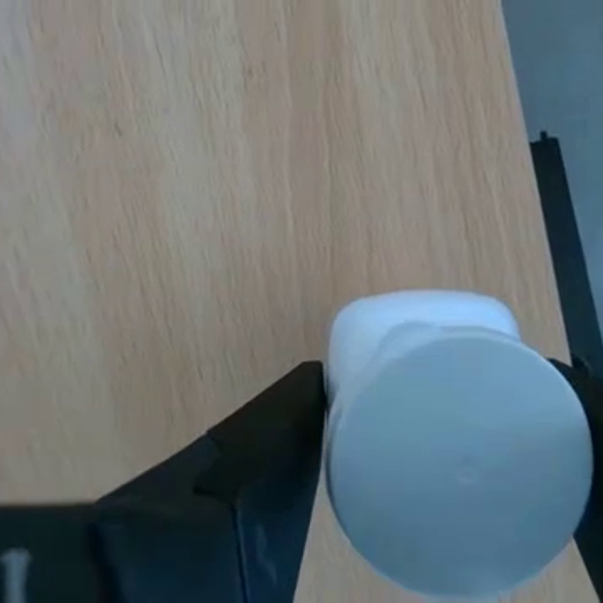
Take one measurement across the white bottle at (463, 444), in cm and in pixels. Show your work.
True size ≈ 3.8 cm
Edges: (327, 444), (590, 444)
Size in pixels = 590 - 327 = 263 px
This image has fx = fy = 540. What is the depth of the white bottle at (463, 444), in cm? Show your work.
Depth = focal length × true size / size in pixels = 540 × 3.8 / 263 = 7.8 cm
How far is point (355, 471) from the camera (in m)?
0.076
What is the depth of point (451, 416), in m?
0.076
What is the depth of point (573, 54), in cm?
120.6
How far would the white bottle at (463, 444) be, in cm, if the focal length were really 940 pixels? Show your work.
Depth = focal length × true size / size in pixels = 940 × 3.8 / 263 = 13.6 cm
